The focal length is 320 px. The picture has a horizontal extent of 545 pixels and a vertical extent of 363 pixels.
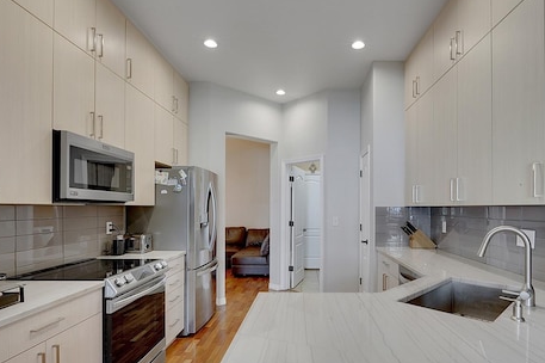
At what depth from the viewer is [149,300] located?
2.41 metres

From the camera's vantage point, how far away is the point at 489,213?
2.15 meters

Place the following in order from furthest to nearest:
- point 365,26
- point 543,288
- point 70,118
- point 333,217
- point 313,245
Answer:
point 313,245
point 333,217
point 365,26
point 70,118
point 543,288

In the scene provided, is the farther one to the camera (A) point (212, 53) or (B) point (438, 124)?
(A) point (212, 53)

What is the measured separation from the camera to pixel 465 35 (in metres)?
2.01

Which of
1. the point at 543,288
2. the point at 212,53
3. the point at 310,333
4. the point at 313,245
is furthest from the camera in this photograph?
the point at 313,245

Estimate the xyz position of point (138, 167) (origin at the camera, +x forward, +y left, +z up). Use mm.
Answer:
(3012, 1169, 109)

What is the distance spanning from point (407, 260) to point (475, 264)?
473 millimetres

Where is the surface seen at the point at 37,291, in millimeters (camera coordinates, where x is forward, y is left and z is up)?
(1717, 1173, -566)

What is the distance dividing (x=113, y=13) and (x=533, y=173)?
3025 millimetres

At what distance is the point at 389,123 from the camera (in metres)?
3.32

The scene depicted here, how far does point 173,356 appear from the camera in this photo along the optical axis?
2.84m

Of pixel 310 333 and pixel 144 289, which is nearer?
pixel 310 333

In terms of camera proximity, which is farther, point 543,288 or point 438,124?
point 438,124

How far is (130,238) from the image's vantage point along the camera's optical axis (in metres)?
3.14

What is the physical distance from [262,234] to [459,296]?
4.99m

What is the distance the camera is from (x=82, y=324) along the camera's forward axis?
5.85ft

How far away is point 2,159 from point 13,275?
0.81 m

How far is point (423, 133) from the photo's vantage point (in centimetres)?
268

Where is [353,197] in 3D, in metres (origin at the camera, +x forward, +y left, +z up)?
(4.08, -1.08, -0.22)

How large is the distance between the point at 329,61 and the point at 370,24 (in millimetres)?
789

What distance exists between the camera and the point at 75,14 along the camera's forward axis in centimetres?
229

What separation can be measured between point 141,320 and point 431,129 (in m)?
2.63
